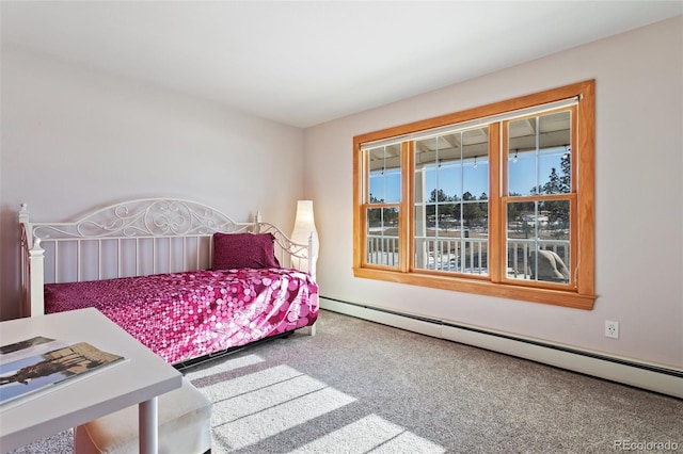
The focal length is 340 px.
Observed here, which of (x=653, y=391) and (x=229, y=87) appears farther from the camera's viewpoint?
(x=229, y=87)

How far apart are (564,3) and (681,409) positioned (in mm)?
2365

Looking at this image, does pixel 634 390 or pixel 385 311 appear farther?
pixel 385 311

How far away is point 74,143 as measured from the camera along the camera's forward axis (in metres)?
2.64

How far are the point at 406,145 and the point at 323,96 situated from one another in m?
0.95

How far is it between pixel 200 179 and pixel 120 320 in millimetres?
1704

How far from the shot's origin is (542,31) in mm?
2197

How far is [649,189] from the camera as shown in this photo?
2125mm

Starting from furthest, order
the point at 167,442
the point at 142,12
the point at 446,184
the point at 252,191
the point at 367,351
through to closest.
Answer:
the point at 252,191 > the point at 446,184 > the point at 367,351 > the point at 142,12 > the point at 167,442

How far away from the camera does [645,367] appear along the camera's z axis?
210cm

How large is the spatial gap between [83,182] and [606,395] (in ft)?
12.9

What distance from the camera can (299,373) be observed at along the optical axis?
231cm

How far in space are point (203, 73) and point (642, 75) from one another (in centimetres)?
313

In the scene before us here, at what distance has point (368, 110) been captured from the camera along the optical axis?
12.1ft

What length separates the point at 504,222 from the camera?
9.18ft

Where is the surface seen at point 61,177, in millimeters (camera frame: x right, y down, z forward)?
(-2139, -379, 2592)

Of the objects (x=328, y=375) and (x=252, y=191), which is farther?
(x=252, y=191)

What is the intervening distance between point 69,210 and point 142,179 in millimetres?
582

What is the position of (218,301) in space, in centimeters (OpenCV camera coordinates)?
(-88, 53, 243)

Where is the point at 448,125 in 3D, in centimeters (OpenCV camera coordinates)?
(96, -91, 303)

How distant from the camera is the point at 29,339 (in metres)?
0.88

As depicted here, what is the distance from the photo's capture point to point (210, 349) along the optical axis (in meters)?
2.39

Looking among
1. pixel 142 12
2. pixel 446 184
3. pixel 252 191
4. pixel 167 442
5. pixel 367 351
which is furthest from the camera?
pixel 252 191
